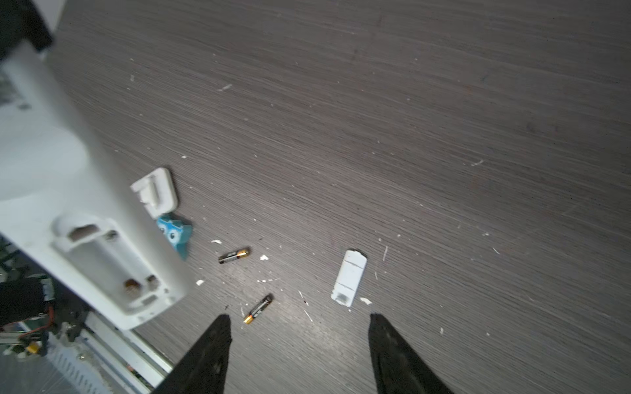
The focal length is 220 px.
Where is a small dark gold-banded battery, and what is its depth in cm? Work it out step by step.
Location: (231, 256)
Edges: (218, 260), (250, 250)
Span in pixels = sqrt((250 - 218)^2 + (260 - 250)^2) = 34 px
Actual span: about 4.8 cm
Distance = focal length * actual span / span in pixels = 220 * 4.8 / 34 = 31.1 cm
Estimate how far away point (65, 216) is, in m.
0.102
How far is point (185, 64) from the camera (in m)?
0.356
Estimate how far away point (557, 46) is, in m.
0.232
